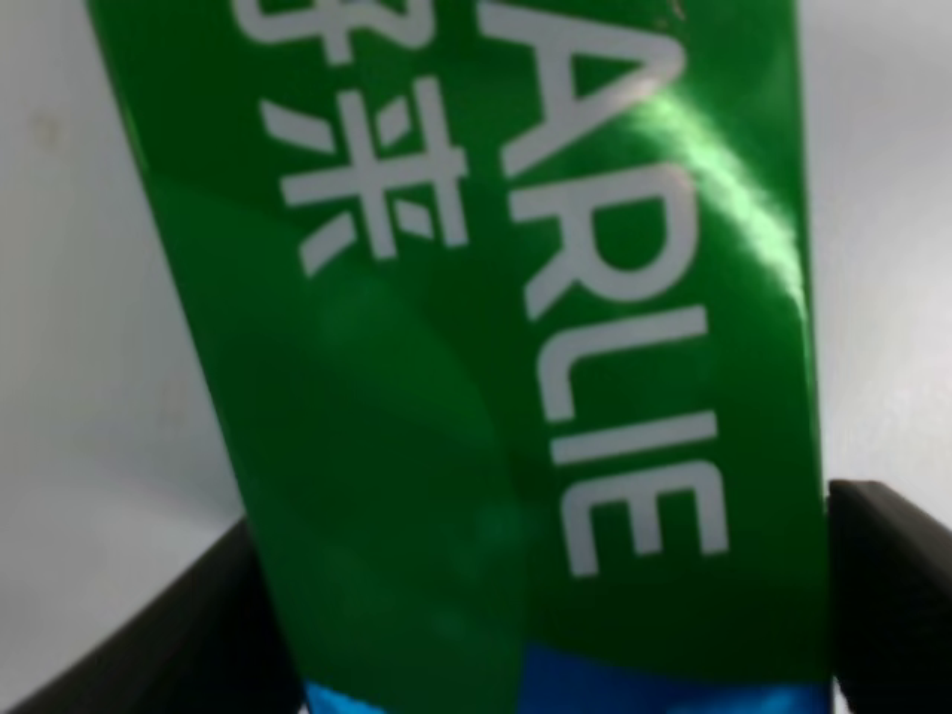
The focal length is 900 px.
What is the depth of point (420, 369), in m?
0.084
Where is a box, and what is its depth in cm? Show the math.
Position in the image: (493, 374)
Opposite edges: (200, 357), (812, 357)
Size in pixels = 812 - 200 = 612 px
Actual size: about 5.7 cm
Depth = focal length * actual size / size in pixels = 900 * 5.7 / 612 = 8.4 cm
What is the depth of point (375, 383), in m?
0.084
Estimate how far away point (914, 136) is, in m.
0.129
